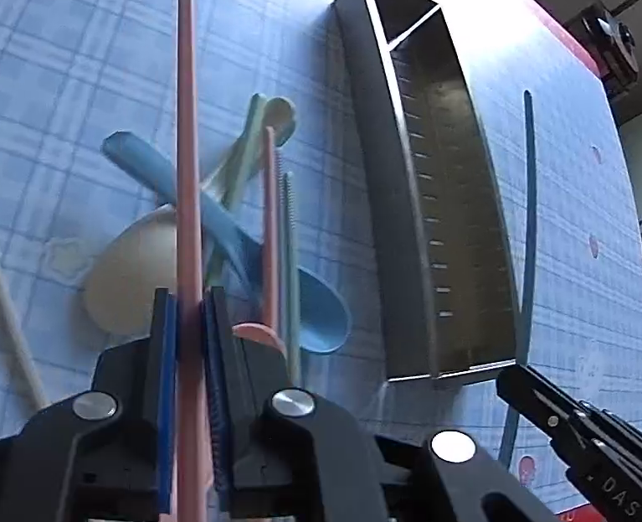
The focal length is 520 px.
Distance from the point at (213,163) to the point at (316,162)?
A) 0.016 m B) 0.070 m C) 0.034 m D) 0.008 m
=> B) 0.070 m
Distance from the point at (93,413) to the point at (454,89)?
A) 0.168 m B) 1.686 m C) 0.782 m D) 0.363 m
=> D) 0.363 m
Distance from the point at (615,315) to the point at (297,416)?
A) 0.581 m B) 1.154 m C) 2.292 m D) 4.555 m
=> A) 0.581 m
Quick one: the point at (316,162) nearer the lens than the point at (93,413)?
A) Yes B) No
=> B) No
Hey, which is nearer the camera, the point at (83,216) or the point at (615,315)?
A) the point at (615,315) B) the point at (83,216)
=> B) the point at (83,216)
